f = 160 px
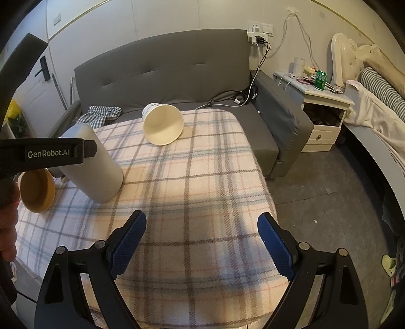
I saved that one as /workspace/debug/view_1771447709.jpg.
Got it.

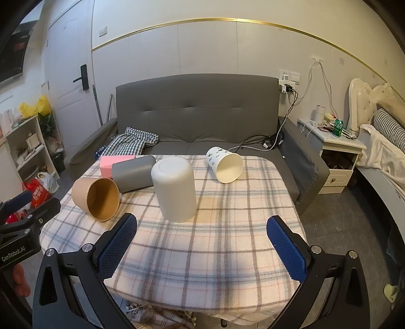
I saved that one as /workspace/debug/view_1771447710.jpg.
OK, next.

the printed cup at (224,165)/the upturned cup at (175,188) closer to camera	upturned cup
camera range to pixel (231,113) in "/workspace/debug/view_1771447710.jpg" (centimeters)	91.7
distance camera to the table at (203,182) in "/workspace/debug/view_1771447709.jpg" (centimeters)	20.6
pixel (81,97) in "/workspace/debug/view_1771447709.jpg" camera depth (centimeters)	75.5
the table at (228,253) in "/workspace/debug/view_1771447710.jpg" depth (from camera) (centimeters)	21.4
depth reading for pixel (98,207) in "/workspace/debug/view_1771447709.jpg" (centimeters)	18.5
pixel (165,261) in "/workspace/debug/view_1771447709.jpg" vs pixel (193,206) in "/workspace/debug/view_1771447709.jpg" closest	pixel (165,261) in "/workspace/debug/view_1771447709.jpg"
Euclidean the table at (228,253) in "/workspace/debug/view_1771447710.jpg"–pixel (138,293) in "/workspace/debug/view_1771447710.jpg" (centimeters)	15.0
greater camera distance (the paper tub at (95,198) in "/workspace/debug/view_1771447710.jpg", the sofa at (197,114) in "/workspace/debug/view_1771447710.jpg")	sofa
